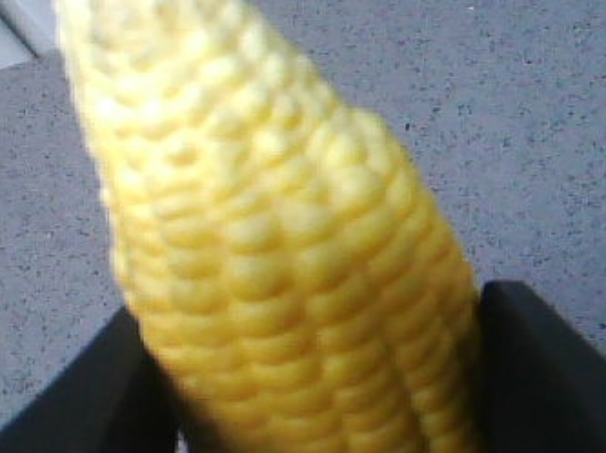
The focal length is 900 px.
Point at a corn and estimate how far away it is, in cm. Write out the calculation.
Pixel: (292, 270)
Edge pixels: (140, 326), (433, 202)
Apparent span = sqrt((433 - 140)**2 + (326 - 202)**2) = 318 px
True span ~ 3.6 cm
Depth = focal length * true span / apparent span = 900 * 3.6 / 318 = 10.2 cm
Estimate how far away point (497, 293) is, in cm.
11.2
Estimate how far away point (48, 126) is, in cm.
61.2
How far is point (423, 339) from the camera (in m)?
0.101
